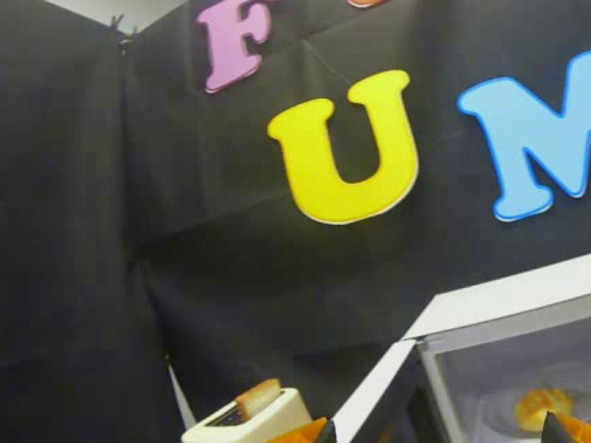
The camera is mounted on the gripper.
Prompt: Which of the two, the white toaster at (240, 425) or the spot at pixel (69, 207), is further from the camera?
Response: Looks like the spot at pixel (69, 207).

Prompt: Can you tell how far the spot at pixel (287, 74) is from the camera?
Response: I'd estimate 973 millimeters.

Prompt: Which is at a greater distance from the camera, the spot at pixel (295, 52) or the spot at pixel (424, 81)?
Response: The spot at pixel (295, 52) is deeper.

